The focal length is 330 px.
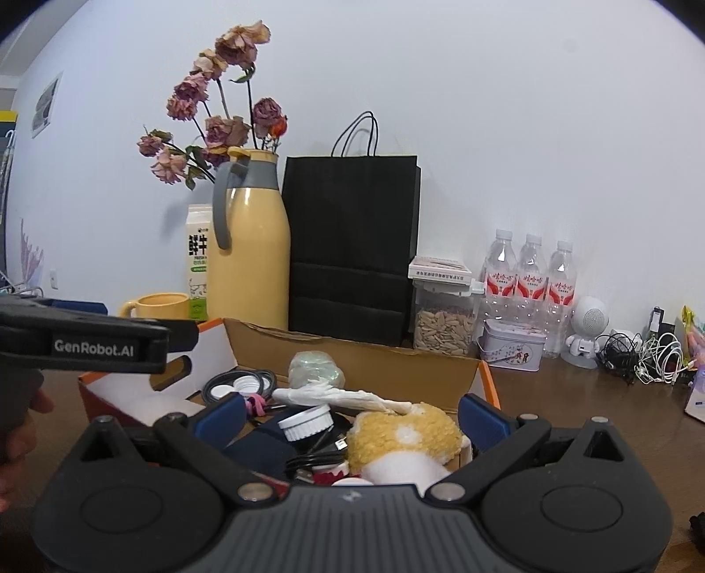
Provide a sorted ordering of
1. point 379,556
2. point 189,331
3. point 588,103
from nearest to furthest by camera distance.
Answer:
point 379,556
point 189,331
point 588,103

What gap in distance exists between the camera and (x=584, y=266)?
53.9 centimetres

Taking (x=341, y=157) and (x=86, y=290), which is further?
(x=86, y=290)

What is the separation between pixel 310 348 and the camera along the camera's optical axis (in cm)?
38.1

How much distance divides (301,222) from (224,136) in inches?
8.53

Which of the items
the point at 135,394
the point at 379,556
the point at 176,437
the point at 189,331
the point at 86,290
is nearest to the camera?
the point at 379,556

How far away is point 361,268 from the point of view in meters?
0.556

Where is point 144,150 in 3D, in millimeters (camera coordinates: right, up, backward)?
(-463, 373, -547)

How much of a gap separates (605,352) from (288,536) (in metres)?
0.704

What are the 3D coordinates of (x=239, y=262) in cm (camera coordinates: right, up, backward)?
(-16.7, 8.2, -45.5)

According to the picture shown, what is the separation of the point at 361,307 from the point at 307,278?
11.5 centimetres

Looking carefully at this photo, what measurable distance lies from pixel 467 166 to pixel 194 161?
55.9 centimetres

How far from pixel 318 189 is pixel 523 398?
481 mm

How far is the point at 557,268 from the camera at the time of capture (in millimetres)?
530

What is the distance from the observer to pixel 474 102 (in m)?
0.522

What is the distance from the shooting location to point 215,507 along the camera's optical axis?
48mm

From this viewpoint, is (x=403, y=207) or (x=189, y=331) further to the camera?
(x=403, y=207)

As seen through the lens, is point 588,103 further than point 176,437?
Yes

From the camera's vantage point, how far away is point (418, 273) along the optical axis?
1.592ft

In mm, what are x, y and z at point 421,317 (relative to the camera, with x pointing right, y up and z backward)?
(112, 1, -533)

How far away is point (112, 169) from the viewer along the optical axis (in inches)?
32.11

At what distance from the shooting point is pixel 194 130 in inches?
27.61

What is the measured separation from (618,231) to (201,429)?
0.754m
